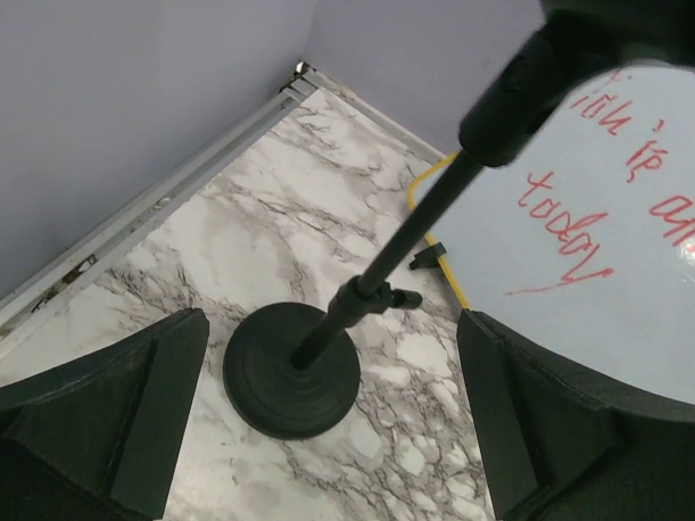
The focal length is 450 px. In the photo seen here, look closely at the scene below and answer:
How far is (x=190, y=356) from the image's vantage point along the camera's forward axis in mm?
133

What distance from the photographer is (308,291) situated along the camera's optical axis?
410mm

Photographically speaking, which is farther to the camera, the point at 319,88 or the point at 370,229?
the point at 319,88

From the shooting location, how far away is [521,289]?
41.7 centimetres

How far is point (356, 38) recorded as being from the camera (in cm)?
55.6

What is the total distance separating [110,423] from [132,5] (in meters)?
0.29

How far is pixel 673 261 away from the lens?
1.193 ft

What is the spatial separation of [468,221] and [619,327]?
0.17 metres

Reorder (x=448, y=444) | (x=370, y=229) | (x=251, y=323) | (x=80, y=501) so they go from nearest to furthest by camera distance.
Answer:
(x=80, y=501) < (x=251, y=323) < (x=448, y=444) < (x=370, y=229)

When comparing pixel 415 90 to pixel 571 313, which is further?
pixel 415 90

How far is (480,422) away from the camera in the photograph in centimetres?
12.1

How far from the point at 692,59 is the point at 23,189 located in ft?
1.16

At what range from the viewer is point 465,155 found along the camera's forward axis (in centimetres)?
16.4

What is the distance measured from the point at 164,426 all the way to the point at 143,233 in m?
0.30

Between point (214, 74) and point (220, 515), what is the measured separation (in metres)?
0.37

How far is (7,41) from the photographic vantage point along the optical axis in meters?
0.23

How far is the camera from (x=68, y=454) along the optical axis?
0.08 m

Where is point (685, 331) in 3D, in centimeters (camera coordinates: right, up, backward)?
(27.2, -5.7, -35.2)

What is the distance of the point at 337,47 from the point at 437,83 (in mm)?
141

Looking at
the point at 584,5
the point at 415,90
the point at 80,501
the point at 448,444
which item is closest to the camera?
the point at 80,501

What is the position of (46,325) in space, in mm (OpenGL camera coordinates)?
(-216, -47, -317)

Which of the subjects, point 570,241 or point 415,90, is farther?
point 415,90

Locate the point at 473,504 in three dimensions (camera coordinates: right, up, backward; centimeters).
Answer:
(10.5, -20.3, -36.4)
